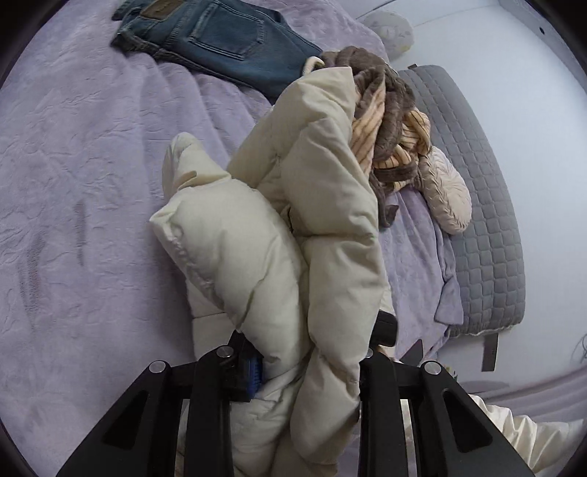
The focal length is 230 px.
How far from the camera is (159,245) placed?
0.561 ft

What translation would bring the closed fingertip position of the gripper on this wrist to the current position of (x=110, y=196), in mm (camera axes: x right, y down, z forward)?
(-156, -81, 10)

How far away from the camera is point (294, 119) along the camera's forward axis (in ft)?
0.287

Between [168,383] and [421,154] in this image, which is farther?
[421,154]

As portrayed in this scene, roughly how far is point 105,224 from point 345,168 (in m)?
0.183

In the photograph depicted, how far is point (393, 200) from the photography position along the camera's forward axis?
637 mm

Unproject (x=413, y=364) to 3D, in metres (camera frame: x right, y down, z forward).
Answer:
(0.357, 0.343, 0.554)

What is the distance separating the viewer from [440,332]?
0.639m

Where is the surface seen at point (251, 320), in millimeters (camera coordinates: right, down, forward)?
(-17, 27, 82)

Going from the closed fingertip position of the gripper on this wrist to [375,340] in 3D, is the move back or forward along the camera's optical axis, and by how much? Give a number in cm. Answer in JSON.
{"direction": "forward", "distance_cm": 3.3}

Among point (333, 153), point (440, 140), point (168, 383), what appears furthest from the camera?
point (440, 140)

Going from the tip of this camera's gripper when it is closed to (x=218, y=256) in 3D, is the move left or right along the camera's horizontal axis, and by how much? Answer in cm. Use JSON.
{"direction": "left", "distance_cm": 2.8}

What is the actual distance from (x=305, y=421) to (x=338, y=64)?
22.24 inches

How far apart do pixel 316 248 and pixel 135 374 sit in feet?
0.570

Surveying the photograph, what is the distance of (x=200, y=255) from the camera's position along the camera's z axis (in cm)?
7.8

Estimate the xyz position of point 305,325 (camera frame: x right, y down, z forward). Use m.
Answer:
(0.004, 0.030, 0.087)

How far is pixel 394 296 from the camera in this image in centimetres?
53.8

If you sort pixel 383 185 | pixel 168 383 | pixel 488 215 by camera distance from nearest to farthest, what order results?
pixel 168 383 → pixel 383 185 → pixel 488 215

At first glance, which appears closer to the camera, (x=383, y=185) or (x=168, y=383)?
(x=168, y=383)

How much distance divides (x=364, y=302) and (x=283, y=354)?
0.037 meters

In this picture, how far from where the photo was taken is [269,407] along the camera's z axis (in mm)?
78

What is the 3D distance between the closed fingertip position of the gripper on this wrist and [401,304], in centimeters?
52.1

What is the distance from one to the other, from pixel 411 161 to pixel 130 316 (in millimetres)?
611

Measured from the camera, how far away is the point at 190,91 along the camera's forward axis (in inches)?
8.51

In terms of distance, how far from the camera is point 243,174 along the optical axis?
122 mm

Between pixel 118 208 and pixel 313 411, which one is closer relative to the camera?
pixel 313 411

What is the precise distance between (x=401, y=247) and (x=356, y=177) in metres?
0.598
